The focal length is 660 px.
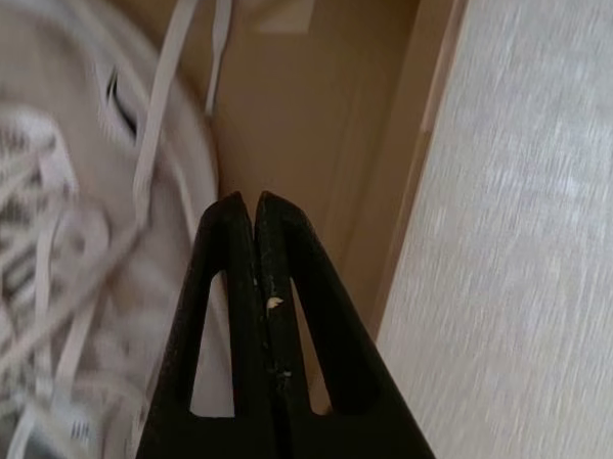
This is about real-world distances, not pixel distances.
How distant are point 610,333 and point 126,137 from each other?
214mm

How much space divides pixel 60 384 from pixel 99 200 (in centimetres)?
6.7

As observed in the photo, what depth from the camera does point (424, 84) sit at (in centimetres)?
15.7

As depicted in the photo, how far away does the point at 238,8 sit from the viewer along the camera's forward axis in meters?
0.262

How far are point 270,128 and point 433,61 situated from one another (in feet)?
0.425

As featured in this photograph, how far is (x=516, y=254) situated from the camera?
0.946 feet

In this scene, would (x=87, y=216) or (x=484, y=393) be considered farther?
(x=484, y=393)

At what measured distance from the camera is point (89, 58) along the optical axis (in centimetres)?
22.8

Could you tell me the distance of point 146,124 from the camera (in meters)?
0.229

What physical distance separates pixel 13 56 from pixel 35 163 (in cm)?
3.8

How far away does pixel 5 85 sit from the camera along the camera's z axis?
0.730ft

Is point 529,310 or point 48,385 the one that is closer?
point 48,385

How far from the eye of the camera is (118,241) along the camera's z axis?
0.743ft

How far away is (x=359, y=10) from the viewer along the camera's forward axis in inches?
10.35

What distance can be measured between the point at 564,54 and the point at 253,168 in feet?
0.406

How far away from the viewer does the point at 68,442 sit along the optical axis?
7.96 inches

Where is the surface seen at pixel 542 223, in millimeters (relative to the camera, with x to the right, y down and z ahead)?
(93, -2, 283)

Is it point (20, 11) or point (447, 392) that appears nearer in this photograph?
point (20, 11)

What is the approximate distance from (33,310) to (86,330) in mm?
19

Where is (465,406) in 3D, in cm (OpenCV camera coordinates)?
(7.0, 8.0, 31.3)

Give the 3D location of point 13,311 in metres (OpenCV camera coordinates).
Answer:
(-0.100, 0.028, 0.211)
